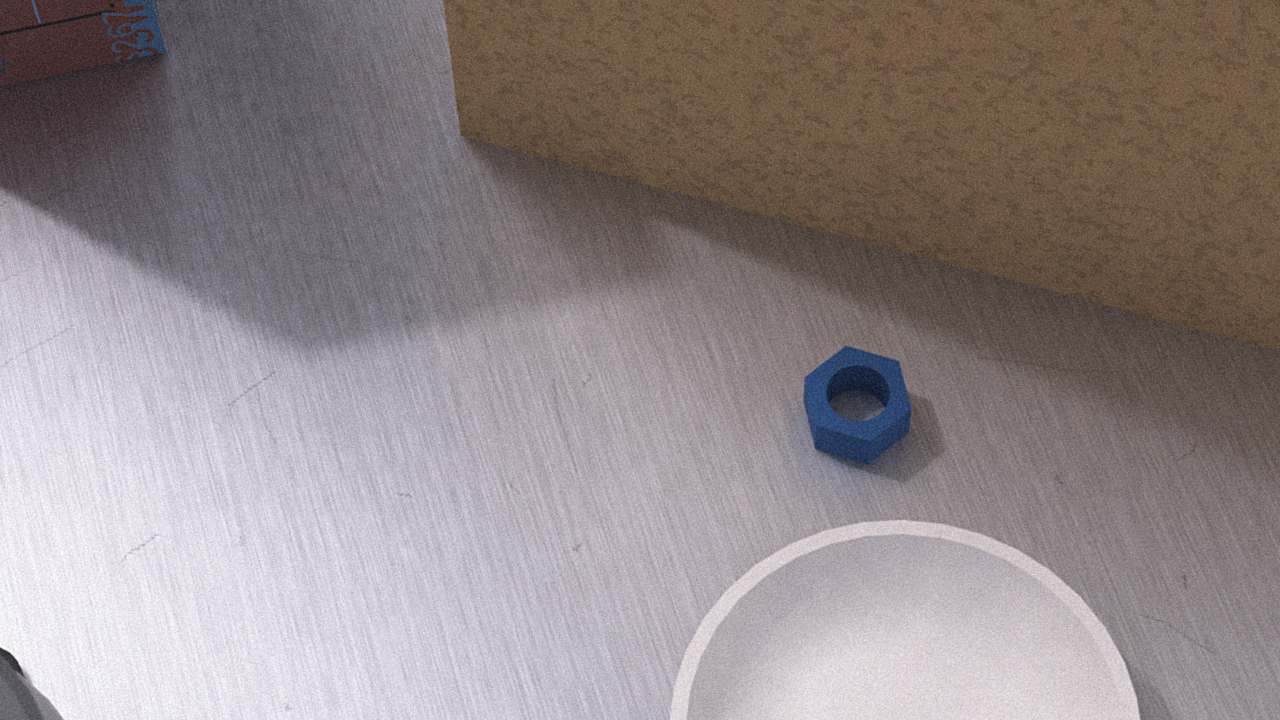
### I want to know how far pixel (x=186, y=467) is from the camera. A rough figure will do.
roughly 597 millimetres

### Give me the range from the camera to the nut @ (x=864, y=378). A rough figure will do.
roughly 598 millimetres

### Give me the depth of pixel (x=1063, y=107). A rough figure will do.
roughly 558 millimetres

